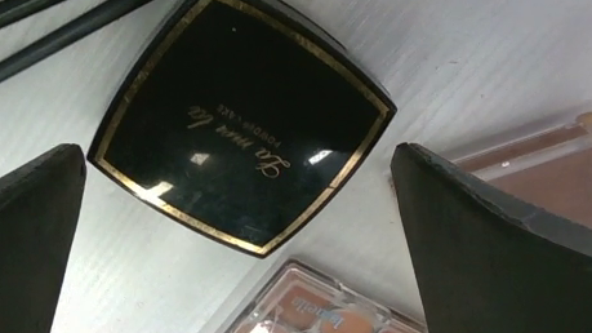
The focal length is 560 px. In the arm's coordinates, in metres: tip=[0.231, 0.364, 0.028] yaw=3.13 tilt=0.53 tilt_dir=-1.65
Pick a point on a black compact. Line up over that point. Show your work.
Black compact: pixel (250, 115)
Where the gripper would land: (236, 151)
Error right in the image ≈ 0.004 m
Error up in the image ≈ 0.010 m
Image right, in the arm's axes = (cos(yaw), sin(yaw)) = (cos(3.13), sin(3.13)) = (-1.000, 0.012)
Image up, in the arm's axes = (-sin(yaw), cos(yaw)) = (-0.012, -1.000)
Move = error right · image right + error up · image up = 0.004 · (-1.000, 0.012) + 0.010 · (-0.012, -1.000) = (-0.004, -0.010) m
Target = tip + move = (0.231, 0.364) + (-0.004, -0.010) = (0.227, 0.354) m
Length of the move = √((-0.004)² + (-0.010)²) = 0.011 m
Lined up to begin with (within 0.02 m)? 0.011 < 0.02, so yes
